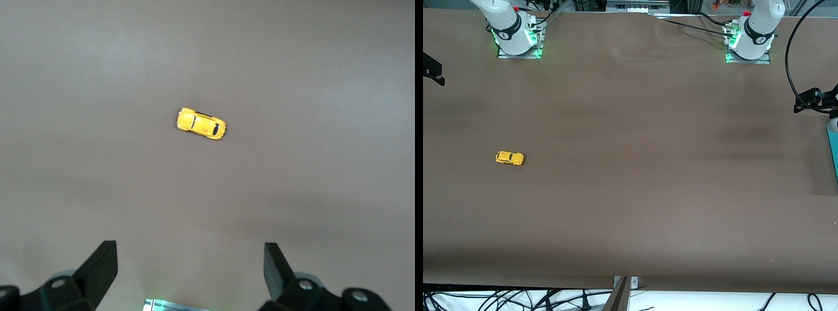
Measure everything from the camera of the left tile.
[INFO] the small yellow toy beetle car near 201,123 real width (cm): 4.3
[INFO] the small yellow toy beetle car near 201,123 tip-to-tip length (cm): 11.0
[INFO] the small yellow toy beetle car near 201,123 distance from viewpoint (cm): 53.4
